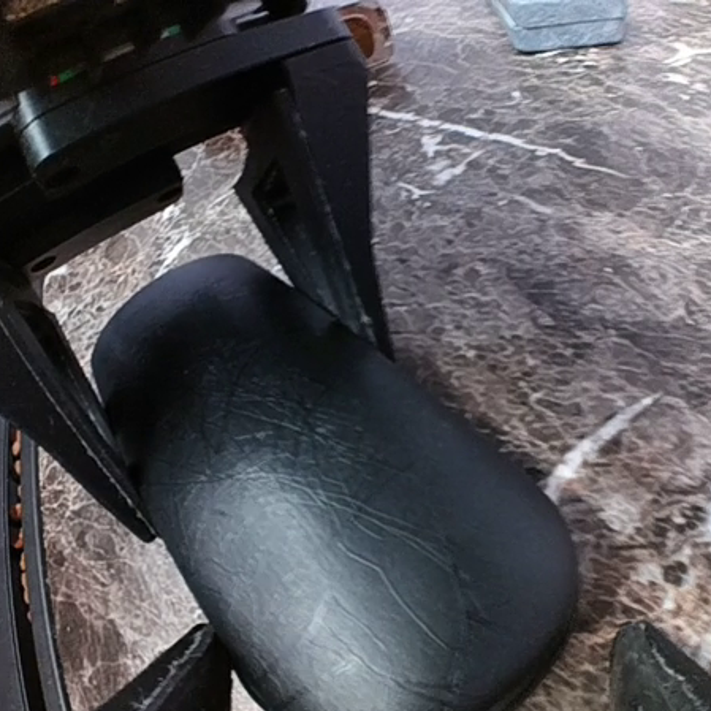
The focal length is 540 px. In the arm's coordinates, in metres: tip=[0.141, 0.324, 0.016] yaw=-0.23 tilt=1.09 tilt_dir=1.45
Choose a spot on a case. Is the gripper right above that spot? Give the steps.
Case: pixel (341, 524)
Where the gripper would land: (420, 657)
Gap right in the image ≈ -0.006 m
Gap up in the image ≈ 0.017 m
Image right, in the arm's axes = (cos(yaw), sin(yaw)) = (cos(-0.23), sin(-0.23)) = (0.974, -0.228)
Image up, in the arm's axes = (-sin(yaw), cos(yaw)) = (0.228, 0.974)
Move = gap right * image right + gap up * image up = -0.006 * (0.974, -0.228) + 0.017 * (0.228, 0.974) = (-0.002, 0.018) m
Target = tip + move = (0.141, 0.324) + (-0.002, 0.018) = (0.139, 0.342) m
Length of the move = sqrt((-0.002)^2 + 0.018^2) = 0.018 m
Lined up (within 0.02 m)? 0.018 < 0.02, so yes
